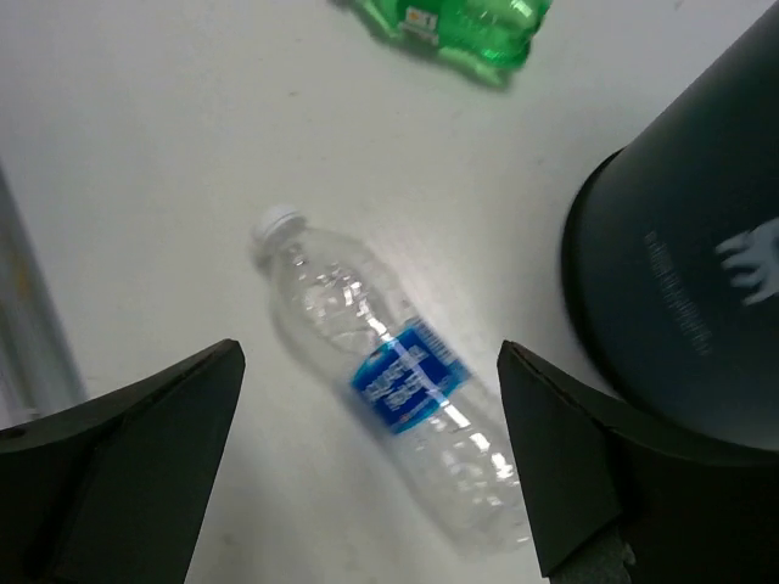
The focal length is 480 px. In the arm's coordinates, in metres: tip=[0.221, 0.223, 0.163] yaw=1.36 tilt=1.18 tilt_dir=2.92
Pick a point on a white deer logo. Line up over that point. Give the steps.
White deer logo: pixel (752, 250)
Spot straight below the gripper: (373, 388)
Gap right in the image ≈ 0.149 m
Gap up in the image ≈ 0.045 m
Image right, in the arm's axes = (cos(yaw), sin(yaw)) = (cos(1.36), sin(1.36)) = (0.209, 0.978)
Image up, in the arm's axes = (-sin(yaw), cos(yaw)) = (-0.978, 0.209)
Move = gap right × image right + gap up × image up = 0.149 × (0.209, 0.978) + 0.045 × (-0.978, 0.209) = (-0.013, 0.155) m
Target = tip + move = (0.221, 0.223) + (-0.013, 0.155) = (0.208, 0.378) m
Distance to move = √((-0.013)² + 0.155²) = 0.156 m
Already lined up (within 0.02 m)? 0.156 ≥ 0.02, so no
